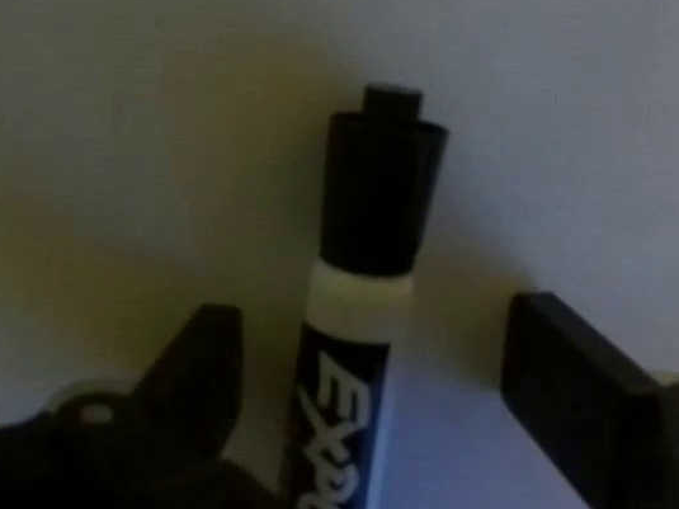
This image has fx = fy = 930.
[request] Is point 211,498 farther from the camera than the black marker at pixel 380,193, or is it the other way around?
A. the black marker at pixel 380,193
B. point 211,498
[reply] A.
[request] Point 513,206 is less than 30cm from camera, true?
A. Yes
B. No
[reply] A.
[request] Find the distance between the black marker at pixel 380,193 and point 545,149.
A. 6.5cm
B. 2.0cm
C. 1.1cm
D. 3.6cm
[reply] D.
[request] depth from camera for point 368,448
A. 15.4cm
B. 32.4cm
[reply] A.
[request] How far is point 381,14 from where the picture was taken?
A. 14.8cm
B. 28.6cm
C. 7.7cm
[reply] A.
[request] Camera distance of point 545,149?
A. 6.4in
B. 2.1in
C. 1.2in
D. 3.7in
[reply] A.
